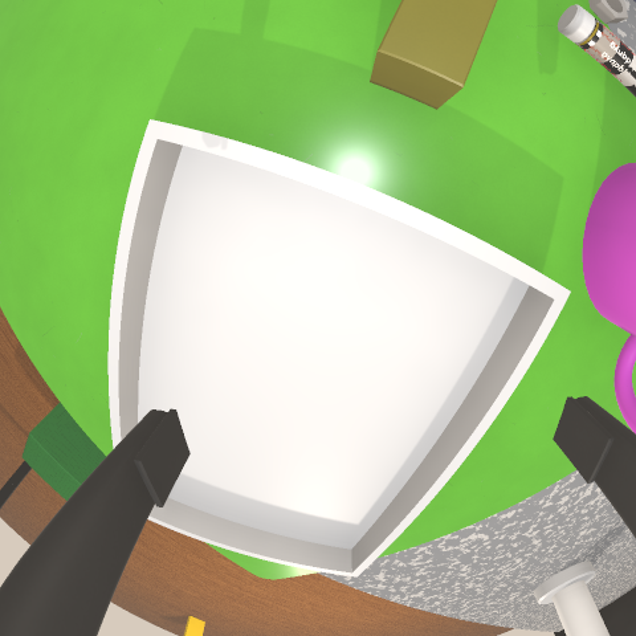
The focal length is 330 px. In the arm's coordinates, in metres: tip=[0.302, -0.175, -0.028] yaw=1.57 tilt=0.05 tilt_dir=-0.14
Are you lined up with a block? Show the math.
Block: at (431, 48)
Where the gripper would land: (367, 339)
Gap right in the picture: about 0.016 m
Gap up in the picture: about 0.107 m
Picture right, in the arm's axes = (cos(yaw), sin(yaw)) = (cos(1.57), sin(1.57)) = (0.001, 1.000)
Picture up, in the arm's axes = (-sin(yaw), cos(yaw)) = (-1.000, 0.001)
Move = gap right * picture right + gap up * picture up = 0.016 * (0.001, 1.000) + 0.107 * (-1.000, 0.001) = (-0.107, 0.016) m
Goal = tip + move = (0.302, -0.175) + (-0.107, 0.016) = (0.195, -0.159) m
Distance to move = sqrt((-0.107)^2 + 0.016^2) = 0.108 m
Lined up (within 0.02 m)? 0.108 >= 0.02, so no
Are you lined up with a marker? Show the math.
Marker: at (623, 66)
Where the gripper would land: (367, 339)
Gap right in the picture: about 0.115 m
Gap up in the picture: about 0.136 m
Picture right, in the arm's axes = (cos(yaw), sin(yaw)) = (cos(1.57), sin(1.57)) = (0.001, 1.000)
Picture up, in the arm's axes = (-sin(yaw), cos(yaw)) = (-1.000, 0.001)
Move = gap right * picture right + gap up * picture up = 0.115 * (0.001, 1.000) + 0.136 * (-1.000, 0.001) = (-0.136, 0.115) m
Goal = tip + move = (0.302, -0.175) + (-0.136, 0.115) = (0.166, -0.060) m
Distance to move = sqrt((-0.136)^2 + 0.115^2) = 0.178 m
Lined up (within 0.02 m)? 0.178 >= 0.02, so no
